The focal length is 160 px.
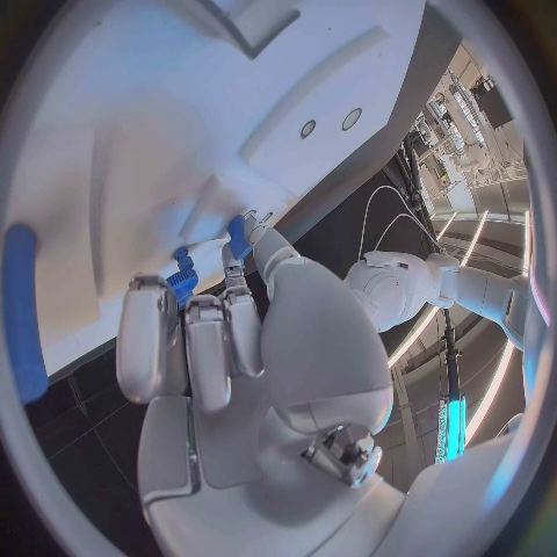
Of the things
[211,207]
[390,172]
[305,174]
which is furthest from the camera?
[390,172]

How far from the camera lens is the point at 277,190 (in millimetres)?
151

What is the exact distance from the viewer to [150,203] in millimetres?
65

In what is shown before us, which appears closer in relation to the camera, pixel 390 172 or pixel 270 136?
pixel 270 136

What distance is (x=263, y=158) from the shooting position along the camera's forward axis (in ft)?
0.293

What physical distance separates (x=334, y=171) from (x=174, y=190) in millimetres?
225

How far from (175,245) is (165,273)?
0.131ft

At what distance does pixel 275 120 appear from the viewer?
7.0 cm

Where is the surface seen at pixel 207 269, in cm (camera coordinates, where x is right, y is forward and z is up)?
(-9.9, 22.5, 1.0)

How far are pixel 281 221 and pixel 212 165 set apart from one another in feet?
0.684

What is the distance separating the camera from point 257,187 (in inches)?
4.79

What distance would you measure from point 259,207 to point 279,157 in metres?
0.054

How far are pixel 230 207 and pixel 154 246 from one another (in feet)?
0.207

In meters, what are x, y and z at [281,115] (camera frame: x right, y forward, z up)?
(0.005, 0.068, 0.071)

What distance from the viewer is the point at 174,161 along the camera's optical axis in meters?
0.058

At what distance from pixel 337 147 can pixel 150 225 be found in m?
0.177

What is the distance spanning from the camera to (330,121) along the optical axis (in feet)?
0.289

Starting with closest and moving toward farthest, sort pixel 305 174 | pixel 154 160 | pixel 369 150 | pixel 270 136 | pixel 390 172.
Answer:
pixel 154 160 → pixel 270 136 → pixel 305 174 → pixel 369 150 → pixel 390 172

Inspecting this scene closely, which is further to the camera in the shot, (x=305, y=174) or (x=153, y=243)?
(x=305, y=174)

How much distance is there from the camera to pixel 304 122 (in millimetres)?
78

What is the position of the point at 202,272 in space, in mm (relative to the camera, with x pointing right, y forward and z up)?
(-104, 218, 7)

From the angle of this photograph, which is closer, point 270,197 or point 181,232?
point 181,232

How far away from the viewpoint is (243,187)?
109 millimetres
